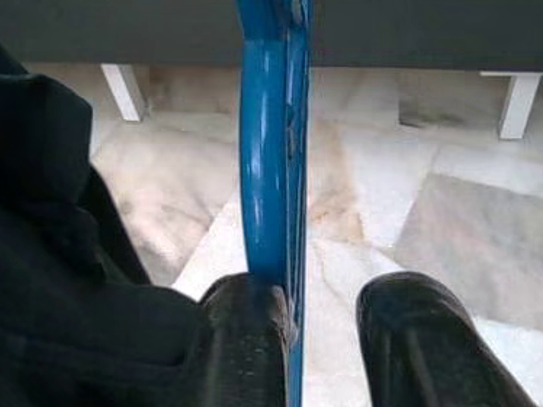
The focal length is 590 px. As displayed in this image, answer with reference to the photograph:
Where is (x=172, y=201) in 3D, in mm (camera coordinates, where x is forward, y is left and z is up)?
(1055, 175, 2)

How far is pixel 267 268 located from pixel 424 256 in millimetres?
876

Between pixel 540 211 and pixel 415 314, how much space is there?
0.984 meters

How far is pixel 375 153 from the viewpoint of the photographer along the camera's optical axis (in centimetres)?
107.8

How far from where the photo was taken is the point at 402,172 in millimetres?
1045

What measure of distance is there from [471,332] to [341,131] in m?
1.063

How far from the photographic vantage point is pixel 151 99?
1215mm

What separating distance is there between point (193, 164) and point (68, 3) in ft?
1.102

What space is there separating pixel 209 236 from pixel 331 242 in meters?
0.208

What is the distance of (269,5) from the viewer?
0.287ft

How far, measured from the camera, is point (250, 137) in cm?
9.7

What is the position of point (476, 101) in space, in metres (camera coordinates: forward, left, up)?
(1.126, -0.391, 0.192)

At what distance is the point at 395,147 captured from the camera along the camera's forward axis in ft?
3.549

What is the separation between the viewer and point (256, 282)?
9.0cm

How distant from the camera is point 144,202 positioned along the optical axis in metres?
1.058

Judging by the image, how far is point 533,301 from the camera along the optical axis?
0.868 metres

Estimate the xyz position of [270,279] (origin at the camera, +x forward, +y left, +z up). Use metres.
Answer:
(0.097, 0.000, -0.013)

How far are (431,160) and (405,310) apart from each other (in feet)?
3.339
